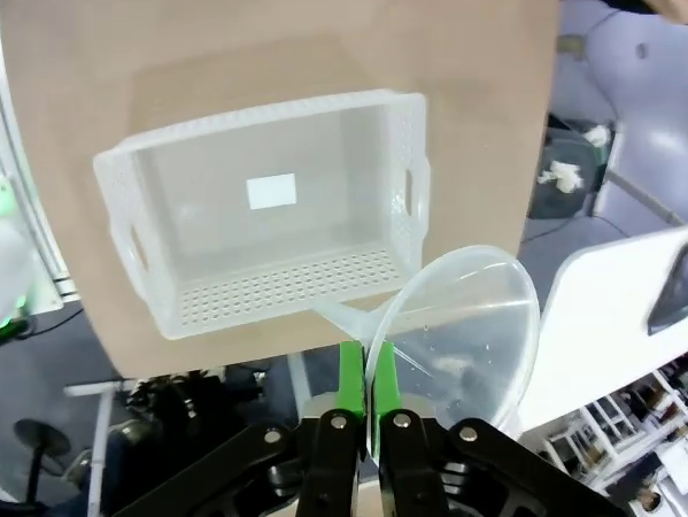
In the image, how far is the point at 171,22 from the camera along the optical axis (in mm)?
313

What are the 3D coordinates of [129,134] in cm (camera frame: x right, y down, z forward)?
(-21.2, -12.2, 36.0)

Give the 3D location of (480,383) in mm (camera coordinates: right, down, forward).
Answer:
(67, 61, 191)

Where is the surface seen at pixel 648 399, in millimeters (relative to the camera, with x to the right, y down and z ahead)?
(2486, 1145, 2605)

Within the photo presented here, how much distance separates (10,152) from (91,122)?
0.214 meters

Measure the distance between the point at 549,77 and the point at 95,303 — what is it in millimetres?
620

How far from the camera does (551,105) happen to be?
142.0 cm

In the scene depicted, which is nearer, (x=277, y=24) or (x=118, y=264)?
(x=277, y=24)

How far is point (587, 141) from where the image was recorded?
106.8 centimetres

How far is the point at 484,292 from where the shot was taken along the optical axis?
0.184 m

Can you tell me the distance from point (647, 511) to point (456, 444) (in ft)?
15.951

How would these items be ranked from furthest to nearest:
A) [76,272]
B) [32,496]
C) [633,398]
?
[633,398]
[32,496]
[76,272]

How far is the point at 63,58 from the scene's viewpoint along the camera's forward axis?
297 millimetres

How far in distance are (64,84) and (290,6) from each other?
229 millimetres

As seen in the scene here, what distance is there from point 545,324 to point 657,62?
5.449ft

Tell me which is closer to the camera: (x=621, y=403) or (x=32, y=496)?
(x=32, y=496)

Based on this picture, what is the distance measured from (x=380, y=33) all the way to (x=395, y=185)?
6.50 inches

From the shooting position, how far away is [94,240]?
40.7 centimetres

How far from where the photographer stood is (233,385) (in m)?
1.681

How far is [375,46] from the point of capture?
0.371 metres

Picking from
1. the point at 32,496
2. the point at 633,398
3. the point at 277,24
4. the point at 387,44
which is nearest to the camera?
the point at 277,24

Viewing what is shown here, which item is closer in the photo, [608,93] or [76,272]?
[76,272]

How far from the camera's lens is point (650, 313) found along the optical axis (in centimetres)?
83.2
